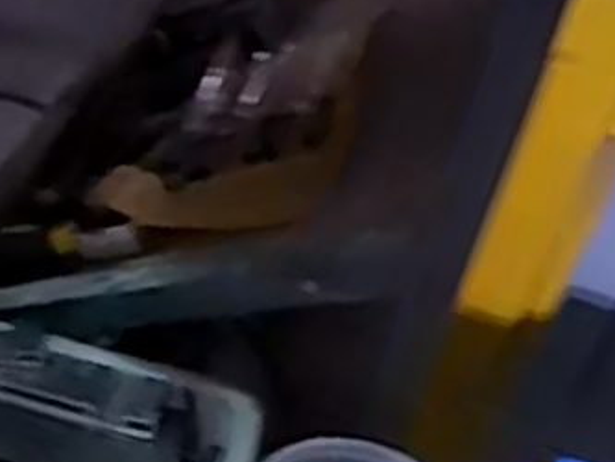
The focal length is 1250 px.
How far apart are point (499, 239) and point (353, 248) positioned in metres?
0.174

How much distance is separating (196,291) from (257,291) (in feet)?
0.125

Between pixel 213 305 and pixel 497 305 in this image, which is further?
pixel 497 305

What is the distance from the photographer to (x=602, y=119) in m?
0.706

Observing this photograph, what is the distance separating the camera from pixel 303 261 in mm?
630

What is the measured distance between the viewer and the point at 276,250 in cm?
64.9

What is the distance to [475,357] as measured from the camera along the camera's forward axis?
824 millimetres

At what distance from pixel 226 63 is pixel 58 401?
290mm

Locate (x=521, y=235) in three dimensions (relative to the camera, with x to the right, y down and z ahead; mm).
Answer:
(124, 4, 762)

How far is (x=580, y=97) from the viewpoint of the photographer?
0.700 m

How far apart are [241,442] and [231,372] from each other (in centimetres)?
16.9

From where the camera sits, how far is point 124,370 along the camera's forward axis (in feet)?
2.236

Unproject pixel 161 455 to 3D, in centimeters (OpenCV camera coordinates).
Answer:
(-7.5, 11.7, 64.2)

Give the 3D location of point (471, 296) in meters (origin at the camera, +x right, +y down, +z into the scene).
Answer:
(0.099, 0.041, 0.788)

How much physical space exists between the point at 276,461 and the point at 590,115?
25.1 centimetres

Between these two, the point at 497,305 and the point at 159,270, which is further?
the point at 497,305

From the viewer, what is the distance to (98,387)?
0.673 meters

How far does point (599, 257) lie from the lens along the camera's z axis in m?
0.855

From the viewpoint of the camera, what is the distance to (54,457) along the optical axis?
634 mm
